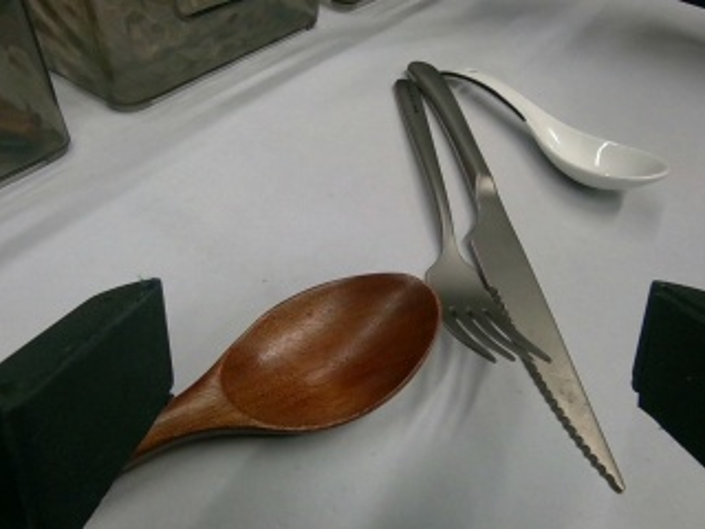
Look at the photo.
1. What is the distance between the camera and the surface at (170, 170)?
19.2 cm
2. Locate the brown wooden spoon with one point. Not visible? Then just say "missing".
(333, 353)
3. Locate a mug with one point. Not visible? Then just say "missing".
missing
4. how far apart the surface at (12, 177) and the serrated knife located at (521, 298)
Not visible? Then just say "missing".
19.1 cm
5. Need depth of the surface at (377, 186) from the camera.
20.4 cm
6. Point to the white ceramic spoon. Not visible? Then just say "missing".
(587, 150)
